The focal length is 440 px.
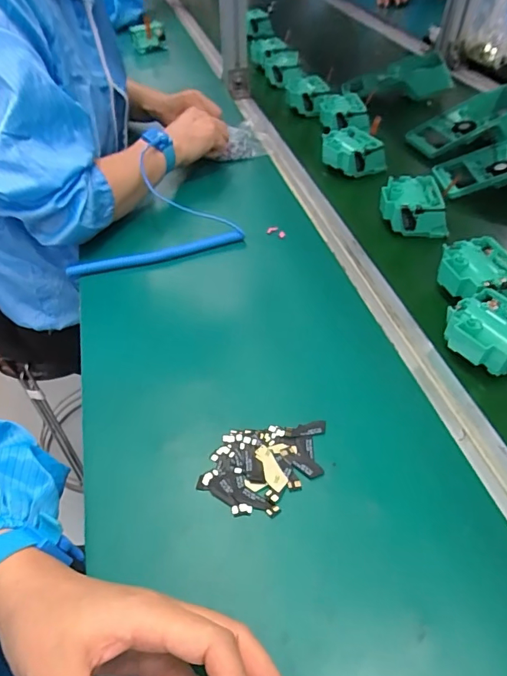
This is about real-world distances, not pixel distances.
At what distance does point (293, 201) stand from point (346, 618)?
53.9 centimetres

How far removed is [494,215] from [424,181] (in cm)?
11.7

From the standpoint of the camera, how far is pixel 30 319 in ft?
2.21

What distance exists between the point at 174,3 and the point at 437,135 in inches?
48.24

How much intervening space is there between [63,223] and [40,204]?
0.03 m

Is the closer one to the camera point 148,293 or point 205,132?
point 148,293

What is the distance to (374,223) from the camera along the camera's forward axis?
0.64m

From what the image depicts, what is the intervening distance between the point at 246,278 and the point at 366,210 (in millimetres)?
209

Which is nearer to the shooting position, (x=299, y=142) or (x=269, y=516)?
(x=269, y=516)

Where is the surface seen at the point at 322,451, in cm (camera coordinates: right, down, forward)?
(5.6, 9.6, 35.4)

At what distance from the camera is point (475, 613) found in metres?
0.26

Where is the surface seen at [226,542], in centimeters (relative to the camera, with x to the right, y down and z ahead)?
(-2.0, 14.9, 29.7)

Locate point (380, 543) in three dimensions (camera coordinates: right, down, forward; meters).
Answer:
(0.090, 0.147, 0.296)

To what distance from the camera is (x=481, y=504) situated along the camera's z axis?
0.32m

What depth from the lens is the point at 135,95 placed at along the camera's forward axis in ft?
2.65

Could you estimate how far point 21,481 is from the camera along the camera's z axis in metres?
0.29

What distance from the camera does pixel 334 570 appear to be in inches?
11.19

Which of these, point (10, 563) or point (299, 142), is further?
point (299, 142)

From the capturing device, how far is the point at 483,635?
254mm

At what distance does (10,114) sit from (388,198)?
428 millimetres

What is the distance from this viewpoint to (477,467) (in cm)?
34.4

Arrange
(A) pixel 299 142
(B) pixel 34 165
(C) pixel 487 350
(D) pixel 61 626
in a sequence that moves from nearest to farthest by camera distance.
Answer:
1. (D) pixel 61 626
2. (C) pixel 487 350
3. (B) pixel 34 165
4. (A) pixel 299 142

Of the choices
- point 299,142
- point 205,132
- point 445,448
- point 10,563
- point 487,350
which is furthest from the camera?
point 299,142
